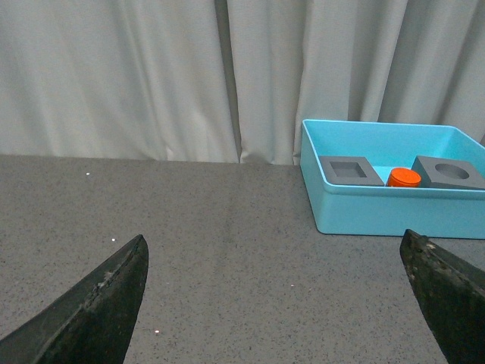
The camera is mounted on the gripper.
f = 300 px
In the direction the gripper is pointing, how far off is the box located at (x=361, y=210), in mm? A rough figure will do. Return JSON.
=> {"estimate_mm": 295}
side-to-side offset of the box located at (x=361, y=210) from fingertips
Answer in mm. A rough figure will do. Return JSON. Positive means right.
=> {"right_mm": 169}
